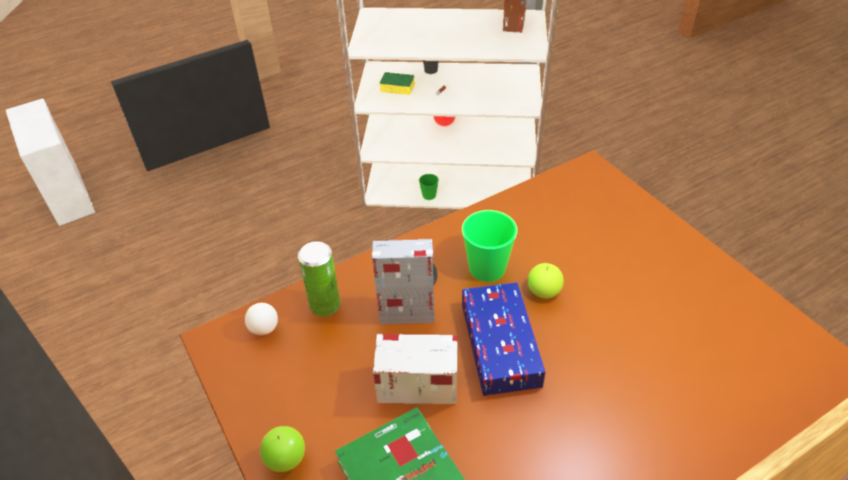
- Quick one: depth of the cup seen at [488, 235]? (Unit: centimetres)
- Roughly 123 centimeters.
- Compute the depth of the can seen at [319, 278] in camera coordinates. (Unit: centimetres)
- Roughly 110 centimeters.
- distance camera the surface at [183, 392]
(Unit: centimetres)
- Roughly 206 centimeters.
- The surface at [641, 312] is how far from the can seen at [319, 278]? (Unit: centimetres)
- Roughly 54 centimeters.
- What's the straight distance from the box seen at [416, 369] over to the ball seen at [261, 319]? (Unit: centimetres)
- Roughly 28 centimeters.
